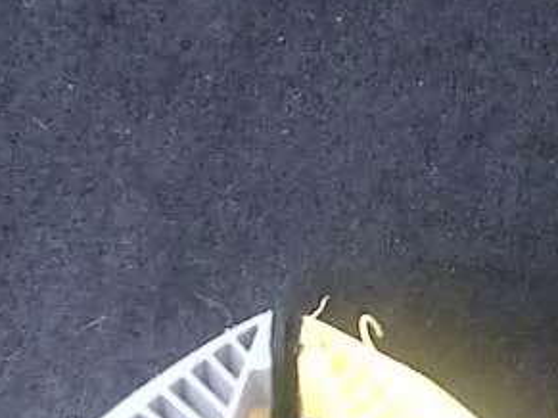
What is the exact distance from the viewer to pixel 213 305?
0.142 m

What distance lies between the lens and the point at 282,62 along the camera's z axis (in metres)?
0.144

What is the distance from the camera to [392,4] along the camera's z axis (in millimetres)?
143

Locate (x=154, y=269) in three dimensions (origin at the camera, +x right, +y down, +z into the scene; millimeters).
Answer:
(-20, 10, 143)

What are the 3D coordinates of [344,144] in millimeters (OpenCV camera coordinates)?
(11, -10, 142)

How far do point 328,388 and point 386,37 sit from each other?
61 millimetres

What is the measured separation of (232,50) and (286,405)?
58mm

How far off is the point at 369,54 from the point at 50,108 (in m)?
0.052

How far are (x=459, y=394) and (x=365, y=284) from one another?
0.076 feet

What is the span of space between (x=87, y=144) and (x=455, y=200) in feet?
0.198

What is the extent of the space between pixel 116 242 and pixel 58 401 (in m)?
0.027

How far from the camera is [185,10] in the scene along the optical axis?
145mm

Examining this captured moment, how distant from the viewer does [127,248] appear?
0.144m

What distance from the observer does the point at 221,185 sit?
143 mm

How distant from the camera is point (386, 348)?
5.49 inches

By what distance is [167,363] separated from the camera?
0.142 meters

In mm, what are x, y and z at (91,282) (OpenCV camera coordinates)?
(-30, 12, 144)

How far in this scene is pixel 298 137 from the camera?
14.3cm
